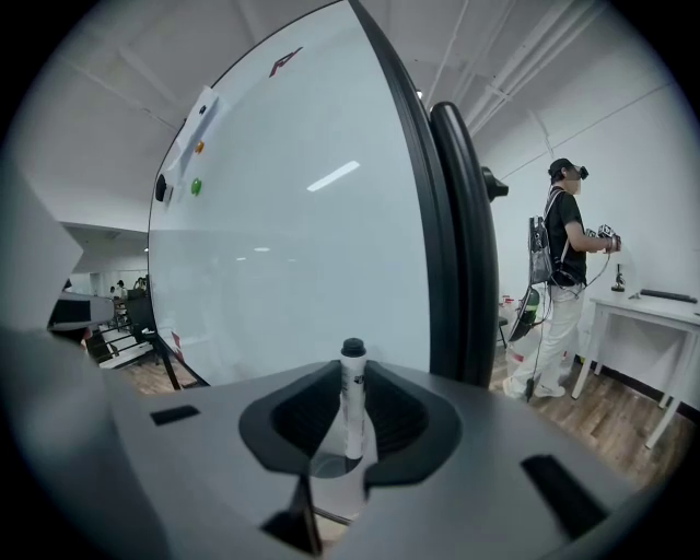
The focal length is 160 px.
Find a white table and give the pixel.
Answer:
(645, 312)

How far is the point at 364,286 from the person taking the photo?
0.111 metres

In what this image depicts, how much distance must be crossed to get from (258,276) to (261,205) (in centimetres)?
7.1

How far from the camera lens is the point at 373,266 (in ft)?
0.355

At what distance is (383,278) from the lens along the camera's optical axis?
0.106m

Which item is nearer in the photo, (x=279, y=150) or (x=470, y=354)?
(x=470, y=354)

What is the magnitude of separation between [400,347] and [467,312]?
0.158 ft

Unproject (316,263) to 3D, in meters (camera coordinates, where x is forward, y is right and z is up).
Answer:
(0.124, -0.028, 0.013)

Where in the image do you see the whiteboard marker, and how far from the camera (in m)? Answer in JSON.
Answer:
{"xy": [352, 399], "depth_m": 0.102}

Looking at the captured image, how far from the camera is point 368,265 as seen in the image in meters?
0.110

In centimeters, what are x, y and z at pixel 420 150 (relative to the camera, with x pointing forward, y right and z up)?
(8.9, 4.5, 8.6)

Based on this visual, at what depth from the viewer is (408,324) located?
102 millimetres

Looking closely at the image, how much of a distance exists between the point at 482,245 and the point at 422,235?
0.036 meters

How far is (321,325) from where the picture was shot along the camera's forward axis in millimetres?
127

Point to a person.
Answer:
(563, 286)

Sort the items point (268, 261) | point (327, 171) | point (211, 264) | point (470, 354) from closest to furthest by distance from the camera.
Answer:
point (470, 354) < point (327, 171) < point (268, 261) < point (211, 264)

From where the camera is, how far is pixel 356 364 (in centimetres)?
10.0

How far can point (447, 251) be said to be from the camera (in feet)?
0.292

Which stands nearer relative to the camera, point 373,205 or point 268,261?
point 373,205

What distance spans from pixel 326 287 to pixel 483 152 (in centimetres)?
367.0
